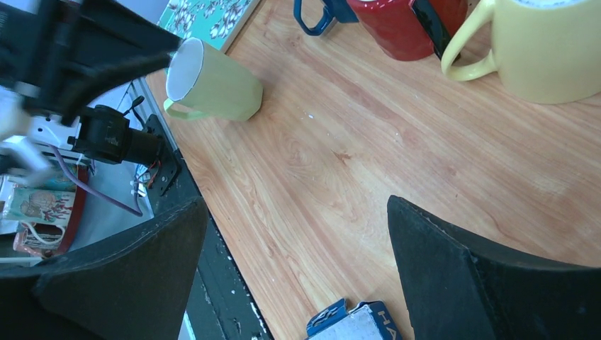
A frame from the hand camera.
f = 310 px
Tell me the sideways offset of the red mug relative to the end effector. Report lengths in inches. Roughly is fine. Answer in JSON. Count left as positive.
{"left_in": -4}
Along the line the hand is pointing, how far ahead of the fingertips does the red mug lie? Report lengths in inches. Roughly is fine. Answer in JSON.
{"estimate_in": 7}
